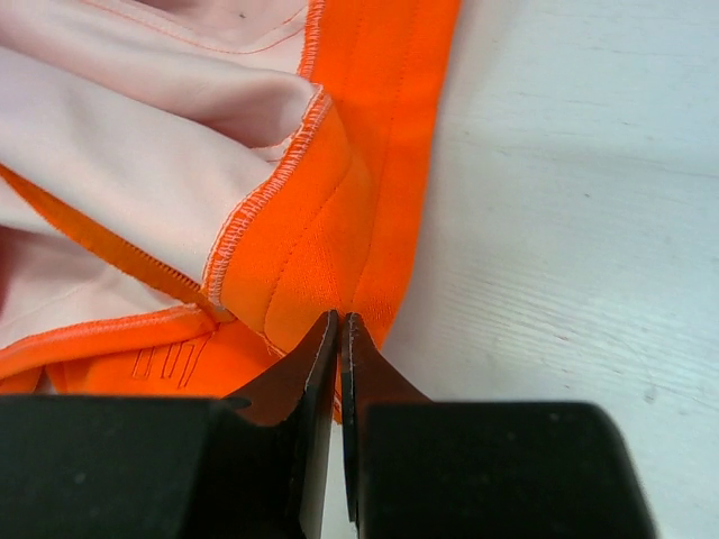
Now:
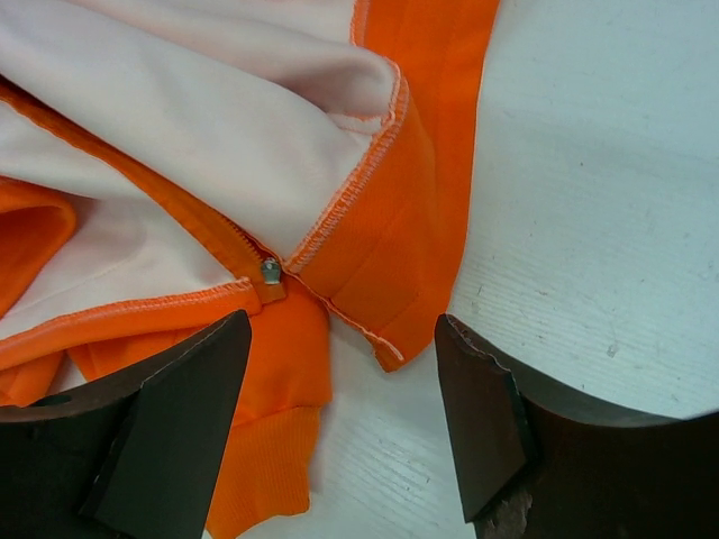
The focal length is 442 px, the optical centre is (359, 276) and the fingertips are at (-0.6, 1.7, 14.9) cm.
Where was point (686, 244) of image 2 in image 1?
[715, 269]
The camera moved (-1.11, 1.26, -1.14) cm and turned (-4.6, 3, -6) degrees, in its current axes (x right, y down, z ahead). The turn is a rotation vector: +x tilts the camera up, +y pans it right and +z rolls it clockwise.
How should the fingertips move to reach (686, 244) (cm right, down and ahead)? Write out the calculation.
In image 1: (715, 269)
Lens distortion: small, but there's too little parallax to triangulate reliably
Depth ≈ 20.1 cm
Right of the camera ≈ 15.1 cm
Down from the camera ≈ -1.5 cm
Offset = (right, down, depth) - fingertips = (15.1, -1.5, 20.1) - (-0.6, 1.7, 14.9) = (15.7, -3.2, 5.2) cm
Between the fingers? no
